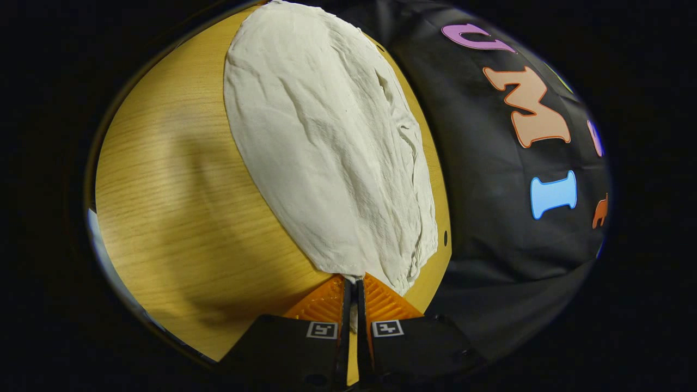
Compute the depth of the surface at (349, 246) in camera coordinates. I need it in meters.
0.126

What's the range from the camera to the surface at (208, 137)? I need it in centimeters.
6.8

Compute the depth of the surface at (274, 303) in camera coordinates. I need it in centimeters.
8.4

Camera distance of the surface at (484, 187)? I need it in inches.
19.1

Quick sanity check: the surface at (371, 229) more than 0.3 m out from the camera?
No

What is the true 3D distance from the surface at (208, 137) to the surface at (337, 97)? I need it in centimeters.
11.7

